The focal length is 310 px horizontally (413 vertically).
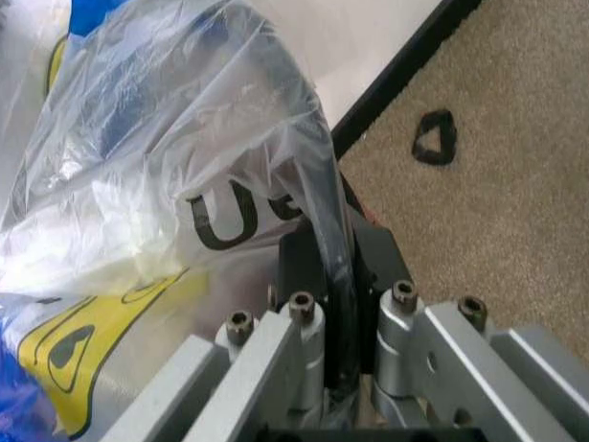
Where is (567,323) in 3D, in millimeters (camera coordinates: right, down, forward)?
(276, 78, 313)

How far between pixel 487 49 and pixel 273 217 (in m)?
0.43

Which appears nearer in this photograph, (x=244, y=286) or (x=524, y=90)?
(x=244, y=286)

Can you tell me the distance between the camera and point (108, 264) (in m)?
0.13

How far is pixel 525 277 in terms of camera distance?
1.135 feet

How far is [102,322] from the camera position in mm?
118

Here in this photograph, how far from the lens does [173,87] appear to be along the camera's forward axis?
0.12m

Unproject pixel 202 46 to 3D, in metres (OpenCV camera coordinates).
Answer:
(-0.034, -0.049, 0.116)

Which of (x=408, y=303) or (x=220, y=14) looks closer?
(x=408, y=303)

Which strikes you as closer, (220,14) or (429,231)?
(220,14)

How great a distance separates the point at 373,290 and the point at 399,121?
0.43 meters

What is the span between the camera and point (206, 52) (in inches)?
4.55

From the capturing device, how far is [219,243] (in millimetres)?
120

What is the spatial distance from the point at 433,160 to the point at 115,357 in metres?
0.43

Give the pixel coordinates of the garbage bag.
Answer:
(173,190)

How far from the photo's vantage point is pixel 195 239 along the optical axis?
0.393 ft

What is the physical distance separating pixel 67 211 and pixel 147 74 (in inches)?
2.32

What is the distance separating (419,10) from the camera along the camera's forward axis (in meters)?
0.41
